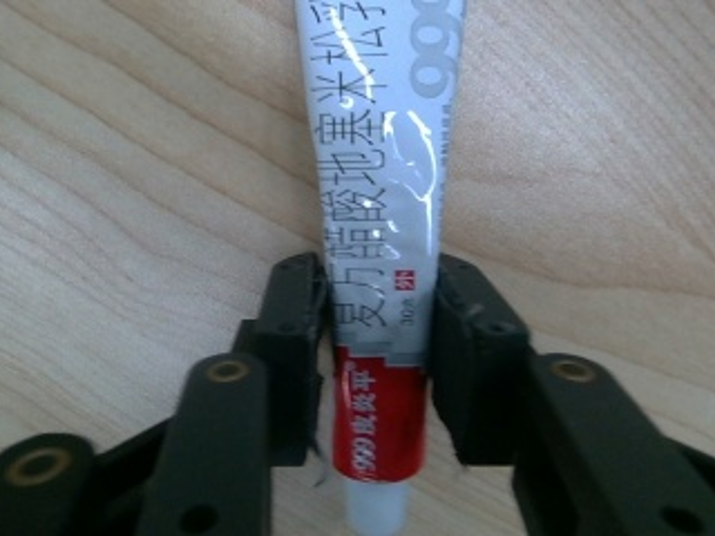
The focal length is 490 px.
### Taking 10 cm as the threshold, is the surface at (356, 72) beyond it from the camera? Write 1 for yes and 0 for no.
0

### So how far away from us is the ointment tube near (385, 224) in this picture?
7.6 cm

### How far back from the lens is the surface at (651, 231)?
10.7 cm

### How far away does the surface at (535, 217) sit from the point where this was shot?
10.4 cm

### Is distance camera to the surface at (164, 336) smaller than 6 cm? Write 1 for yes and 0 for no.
0

